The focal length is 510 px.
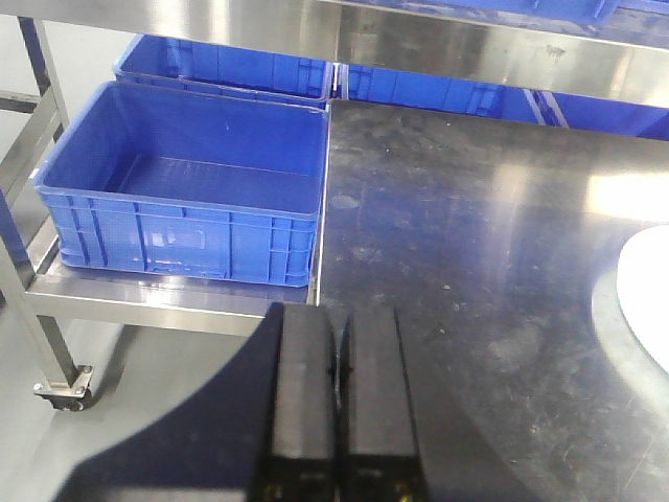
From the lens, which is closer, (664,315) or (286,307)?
(286,307)

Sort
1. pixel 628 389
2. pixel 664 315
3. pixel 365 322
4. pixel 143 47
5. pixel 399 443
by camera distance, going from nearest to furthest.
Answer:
pixel 399 443 → pixel 365 322 → pixel 628 389 → pixel 664 315 → pixel 143 47

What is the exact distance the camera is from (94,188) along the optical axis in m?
0.937

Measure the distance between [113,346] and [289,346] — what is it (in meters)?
1.234

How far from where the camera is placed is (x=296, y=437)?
80 mm

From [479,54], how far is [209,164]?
69.4cm

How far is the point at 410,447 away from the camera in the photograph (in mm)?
76

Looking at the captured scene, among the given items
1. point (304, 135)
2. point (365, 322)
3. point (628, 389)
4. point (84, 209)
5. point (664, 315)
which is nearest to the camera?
point (365, 322)

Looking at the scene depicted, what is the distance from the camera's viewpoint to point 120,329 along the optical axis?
1.246 meters

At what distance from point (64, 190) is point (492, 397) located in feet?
2.138

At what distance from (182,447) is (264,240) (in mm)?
734

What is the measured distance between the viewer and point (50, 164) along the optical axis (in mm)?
788

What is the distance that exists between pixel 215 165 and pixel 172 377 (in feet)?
1.595

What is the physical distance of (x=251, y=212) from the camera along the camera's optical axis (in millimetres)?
756

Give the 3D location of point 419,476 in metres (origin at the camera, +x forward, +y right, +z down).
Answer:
(0.071, 0.014, 0.034)

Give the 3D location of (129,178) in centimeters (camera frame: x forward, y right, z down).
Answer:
(102.9, -37.4, -9.7)

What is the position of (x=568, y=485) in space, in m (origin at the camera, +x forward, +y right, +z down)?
(0.284, 0.135, 0.140)

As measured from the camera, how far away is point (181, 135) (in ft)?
3.450

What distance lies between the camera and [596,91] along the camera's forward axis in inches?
21.36

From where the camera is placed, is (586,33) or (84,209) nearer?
(586,33)

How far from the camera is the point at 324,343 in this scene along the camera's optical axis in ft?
0.337

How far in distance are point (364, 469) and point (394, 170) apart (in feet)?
1.350
